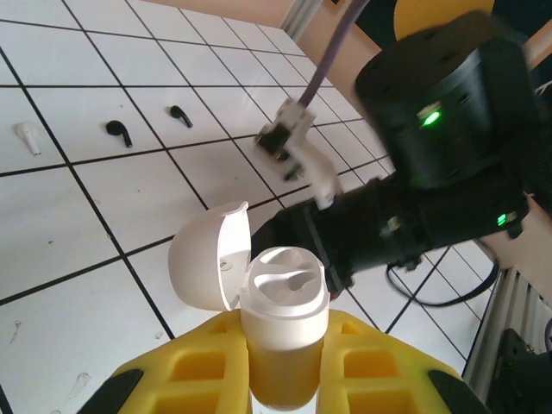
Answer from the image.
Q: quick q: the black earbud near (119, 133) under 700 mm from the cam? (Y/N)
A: Y.
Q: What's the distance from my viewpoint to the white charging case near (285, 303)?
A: 75 mm.
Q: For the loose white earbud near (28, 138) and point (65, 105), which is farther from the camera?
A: Point (65, 105).
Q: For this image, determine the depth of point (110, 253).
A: 272 mm.
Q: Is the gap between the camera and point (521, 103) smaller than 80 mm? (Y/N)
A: N.
